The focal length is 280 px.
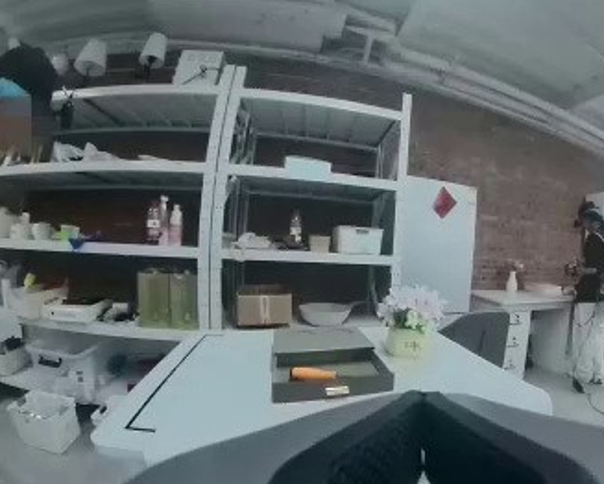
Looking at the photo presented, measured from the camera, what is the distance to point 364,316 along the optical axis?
1779 mm

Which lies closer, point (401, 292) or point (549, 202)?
point (401, 292)

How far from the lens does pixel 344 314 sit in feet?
5.156

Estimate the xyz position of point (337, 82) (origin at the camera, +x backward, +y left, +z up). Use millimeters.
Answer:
(-2175, -214, 1316)

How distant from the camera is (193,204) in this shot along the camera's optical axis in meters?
2.094

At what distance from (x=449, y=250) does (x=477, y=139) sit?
1.387 metres

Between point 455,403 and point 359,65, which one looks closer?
point 455,403

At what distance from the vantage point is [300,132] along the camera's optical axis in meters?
2.017

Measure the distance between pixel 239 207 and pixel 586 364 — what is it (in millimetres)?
3016

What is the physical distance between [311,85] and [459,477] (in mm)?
2493

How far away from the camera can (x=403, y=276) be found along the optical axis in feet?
5.075

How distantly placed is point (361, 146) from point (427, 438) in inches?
85.71

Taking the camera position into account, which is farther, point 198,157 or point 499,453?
point 198,157

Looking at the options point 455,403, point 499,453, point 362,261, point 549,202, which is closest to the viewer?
point 499,453

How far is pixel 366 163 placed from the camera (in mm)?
2120

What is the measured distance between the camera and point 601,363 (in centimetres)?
123.9

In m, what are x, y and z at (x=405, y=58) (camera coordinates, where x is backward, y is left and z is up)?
(-1.757, -0.649, 1.368)

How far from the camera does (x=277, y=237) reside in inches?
62.45

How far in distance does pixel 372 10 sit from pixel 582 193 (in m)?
3.048

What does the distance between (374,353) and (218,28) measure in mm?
2349

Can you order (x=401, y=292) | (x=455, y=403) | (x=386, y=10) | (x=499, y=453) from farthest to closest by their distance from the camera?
(x=386, y=10) → (x=401, y=292) → (x=455, y=403) → (x=499, y=453)

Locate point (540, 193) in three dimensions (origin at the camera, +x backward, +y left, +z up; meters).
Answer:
(-2.147, -2.386, 0.571)

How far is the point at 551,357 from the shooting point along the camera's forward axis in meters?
1.711
